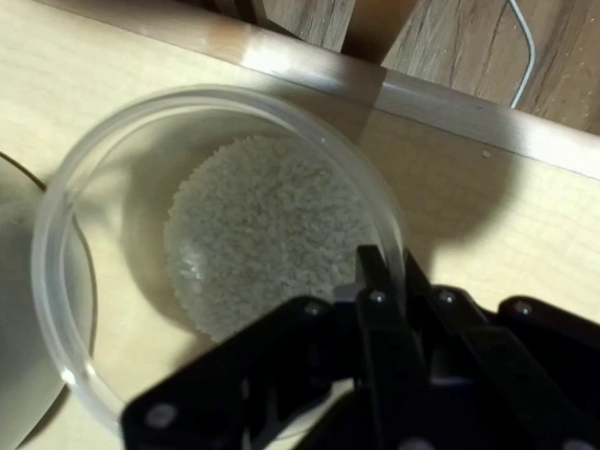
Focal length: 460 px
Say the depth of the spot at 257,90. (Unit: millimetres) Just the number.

276

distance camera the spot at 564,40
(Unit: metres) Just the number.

0.984

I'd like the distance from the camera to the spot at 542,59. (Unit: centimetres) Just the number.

99.2

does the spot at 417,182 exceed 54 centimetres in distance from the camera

no

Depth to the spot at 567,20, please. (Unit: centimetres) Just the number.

97.6

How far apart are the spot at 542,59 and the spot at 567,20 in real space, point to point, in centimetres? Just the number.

8.8

